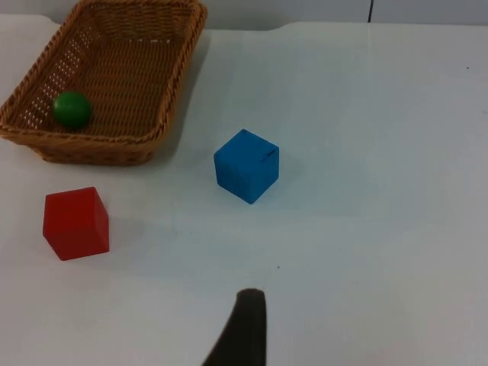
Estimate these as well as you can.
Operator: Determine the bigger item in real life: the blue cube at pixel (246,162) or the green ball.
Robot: the blue cube
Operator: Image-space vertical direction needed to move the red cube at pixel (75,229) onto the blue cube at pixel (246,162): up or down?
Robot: up
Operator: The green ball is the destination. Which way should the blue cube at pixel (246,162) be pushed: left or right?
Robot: left
